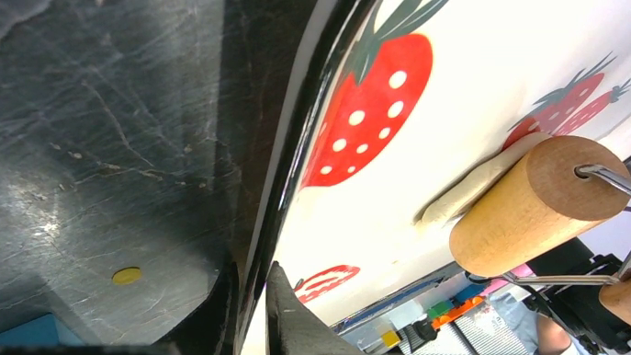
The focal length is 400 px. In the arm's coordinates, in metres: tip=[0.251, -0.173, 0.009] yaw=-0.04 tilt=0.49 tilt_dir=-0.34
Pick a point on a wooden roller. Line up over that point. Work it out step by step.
Wooden roller: pixel (543, 204)
Spot straight below the gripper: (248, 262)
Offset right in the picture ≈ 0.126 m
Offset up in the picture ≈ -0.004 m
Picture right, in the arm's axes = (cos(yaw), sin(yaw)) = (cos(-0.04), sin(-0.04)) = (0.999, -0.040)
Picture up, in the arm's axes = (-sin(yaw), cos(yaw)) = (0.040, 0.999)
Move = offset right × picture right + offset up × picture up = 0.126 × (0.999, -0.040) + (-0.004) × (0.040, 0.999) = (0.126, -0.009) m
Goal = tip + move = (0.251, -0.173) + (0.126, -0.009) = (0.377, -0.182) m
Distance to move = √(0.126² + (-0.009)²) = 0.126 m
Lined up before moving (within 0.02 m)? 0.126 ≥ 0.02, so no
